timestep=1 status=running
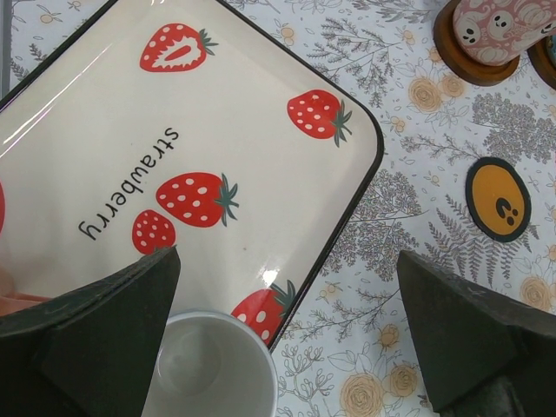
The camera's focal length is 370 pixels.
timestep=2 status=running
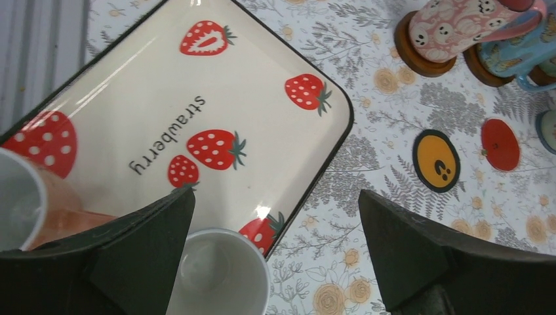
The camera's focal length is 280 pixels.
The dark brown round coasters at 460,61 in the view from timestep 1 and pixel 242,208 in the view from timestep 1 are two hundred ninety-two millimetres apart.
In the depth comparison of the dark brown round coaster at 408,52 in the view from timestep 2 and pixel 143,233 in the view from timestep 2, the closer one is pixel 143,233 in the view from timestep 2.
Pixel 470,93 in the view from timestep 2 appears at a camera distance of four hundred fifty millimetres.
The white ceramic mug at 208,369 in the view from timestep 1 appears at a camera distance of two hundred seventy-two millimetres.
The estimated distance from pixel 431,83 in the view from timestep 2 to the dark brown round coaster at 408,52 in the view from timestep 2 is sixty-two millimetres.
